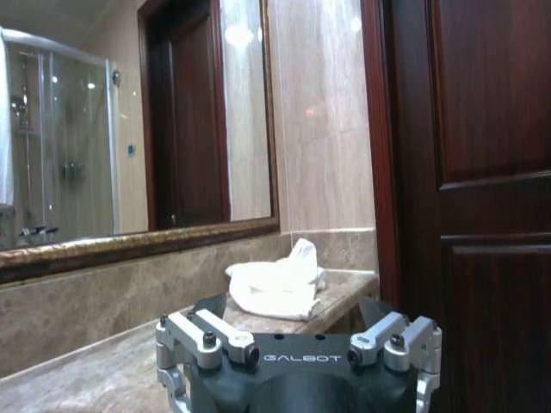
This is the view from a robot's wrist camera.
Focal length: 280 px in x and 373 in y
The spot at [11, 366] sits 477 mm from the camera.
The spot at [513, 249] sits 834 mm from the camera.
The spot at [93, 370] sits 477 mm from the camera.
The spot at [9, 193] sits 1568 mm from the camera.
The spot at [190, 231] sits 773 mm from the camera.
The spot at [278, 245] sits 1104 mm from the camera.
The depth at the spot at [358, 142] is 1012 mm.
